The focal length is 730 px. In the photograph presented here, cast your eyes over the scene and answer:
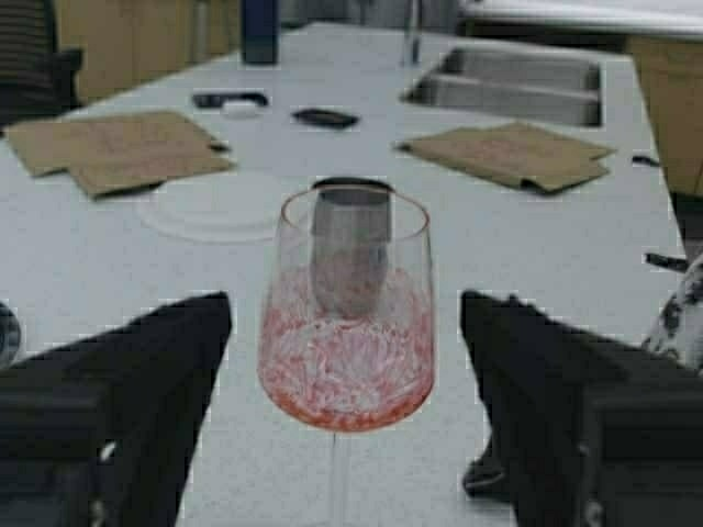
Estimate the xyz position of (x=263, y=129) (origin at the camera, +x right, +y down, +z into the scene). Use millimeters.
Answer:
(-142, -248, 1164)

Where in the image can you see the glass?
[347,329]

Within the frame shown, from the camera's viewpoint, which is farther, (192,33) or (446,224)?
(192,33)

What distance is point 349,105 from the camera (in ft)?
4.37

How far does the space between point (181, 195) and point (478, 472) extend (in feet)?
1.85

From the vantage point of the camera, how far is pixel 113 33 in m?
3.87

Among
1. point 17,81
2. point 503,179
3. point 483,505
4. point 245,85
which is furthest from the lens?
point 17,81

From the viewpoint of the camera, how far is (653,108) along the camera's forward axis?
3235 millimetres

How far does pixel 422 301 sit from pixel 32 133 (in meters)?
0.94

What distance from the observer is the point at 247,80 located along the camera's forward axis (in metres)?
1.48

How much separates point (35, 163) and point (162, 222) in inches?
10.01

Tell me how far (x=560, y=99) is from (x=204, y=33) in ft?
8.32

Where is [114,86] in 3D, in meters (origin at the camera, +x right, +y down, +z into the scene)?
(-1.302, -1.090, 4.000)

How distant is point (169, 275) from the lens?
0.71 metres

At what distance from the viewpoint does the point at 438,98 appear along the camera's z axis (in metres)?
1.63

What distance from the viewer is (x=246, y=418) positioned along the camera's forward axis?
0.52 m

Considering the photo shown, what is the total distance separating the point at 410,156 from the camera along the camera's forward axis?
1.07 meters

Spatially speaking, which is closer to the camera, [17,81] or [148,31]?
[17,81]
